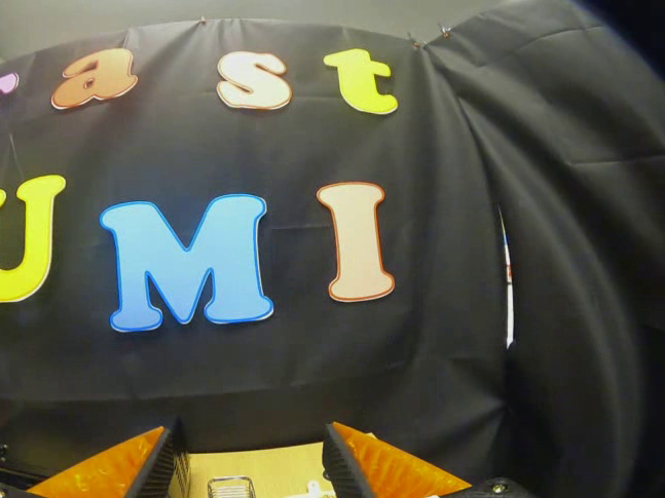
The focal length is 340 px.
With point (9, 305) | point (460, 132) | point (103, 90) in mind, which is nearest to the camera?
point (9, 305)

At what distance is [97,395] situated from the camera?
498 mm

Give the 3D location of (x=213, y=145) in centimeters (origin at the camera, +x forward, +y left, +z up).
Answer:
(66.6, 24.7, 27.0)

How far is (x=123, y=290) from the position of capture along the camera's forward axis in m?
0.559

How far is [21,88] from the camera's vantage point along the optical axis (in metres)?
0.473

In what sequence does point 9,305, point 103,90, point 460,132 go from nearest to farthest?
1. point 9,305
2. point 103,90
3. point 460,132

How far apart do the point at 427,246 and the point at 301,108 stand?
0.490 meters

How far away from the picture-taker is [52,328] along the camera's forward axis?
48.1 cm

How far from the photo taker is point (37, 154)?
1.608 feet

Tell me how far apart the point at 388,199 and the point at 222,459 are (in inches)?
30.80

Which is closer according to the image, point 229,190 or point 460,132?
point 229,190

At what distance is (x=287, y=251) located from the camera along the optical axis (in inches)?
27.40

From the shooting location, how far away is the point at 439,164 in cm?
83.4

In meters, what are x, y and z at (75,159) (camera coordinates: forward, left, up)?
(0.533, 0.532, 0.252)

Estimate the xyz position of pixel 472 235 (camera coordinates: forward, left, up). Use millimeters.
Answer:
(806, -370, 50)

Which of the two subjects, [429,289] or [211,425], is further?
[429,289]

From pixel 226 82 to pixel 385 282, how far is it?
67.7 centimetres

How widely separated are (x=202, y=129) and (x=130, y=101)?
0.209 meters

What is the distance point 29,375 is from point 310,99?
1023 millimetres

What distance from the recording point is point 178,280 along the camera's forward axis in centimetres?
60.6

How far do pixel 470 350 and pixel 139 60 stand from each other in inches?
47.53

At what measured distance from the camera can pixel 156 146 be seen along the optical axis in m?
0.617

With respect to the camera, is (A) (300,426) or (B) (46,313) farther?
(A) (300,426)
